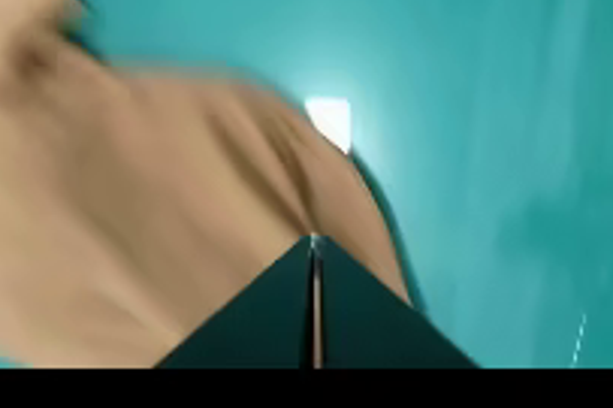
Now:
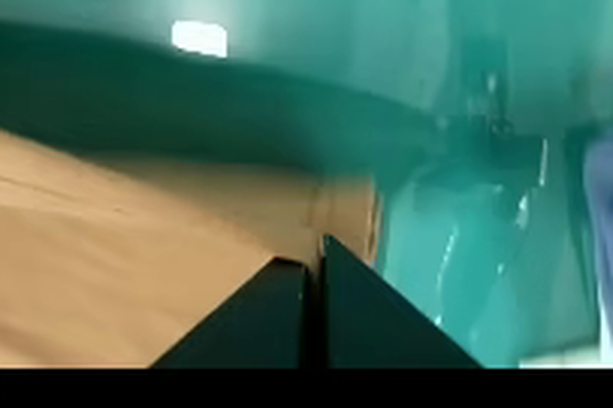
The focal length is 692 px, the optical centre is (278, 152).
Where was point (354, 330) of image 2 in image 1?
on the gripper
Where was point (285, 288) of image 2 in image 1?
on the gripper
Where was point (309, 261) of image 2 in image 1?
on the gripper
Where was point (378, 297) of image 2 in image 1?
on the gripper
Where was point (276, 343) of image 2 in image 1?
on the gripper
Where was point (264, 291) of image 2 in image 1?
on the gripper
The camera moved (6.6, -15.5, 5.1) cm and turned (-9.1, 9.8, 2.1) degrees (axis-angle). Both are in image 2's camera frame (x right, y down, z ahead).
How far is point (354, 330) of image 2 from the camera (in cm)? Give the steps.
Same point in image 1: it moves with the camera, so can't triangulate
Depth by eye ≈ 11.6 cm
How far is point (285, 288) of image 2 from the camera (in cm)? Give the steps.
Same point in image 1: it moves with the camera, so can't triangulate
Depth by eye ≈ 13.4 cm
